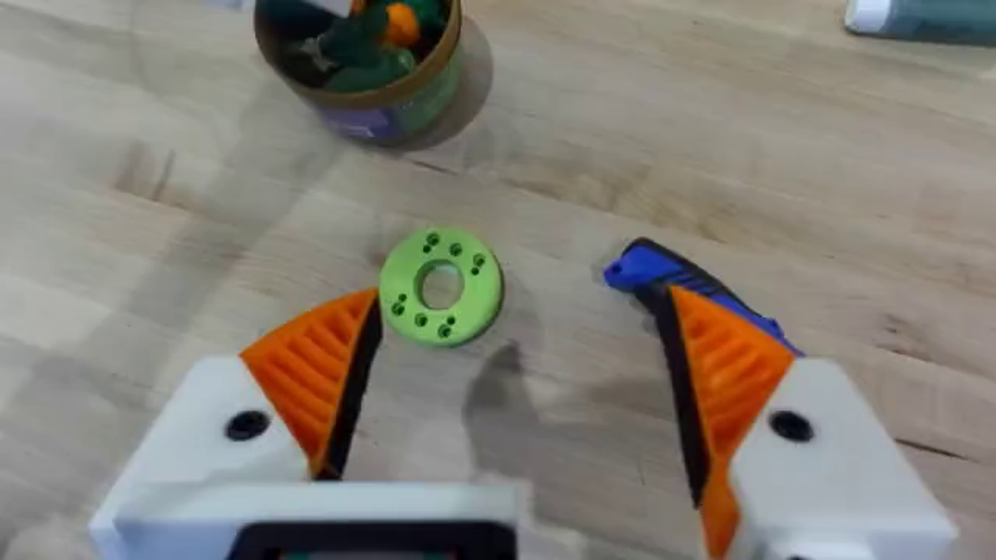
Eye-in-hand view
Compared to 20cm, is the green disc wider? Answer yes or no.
No
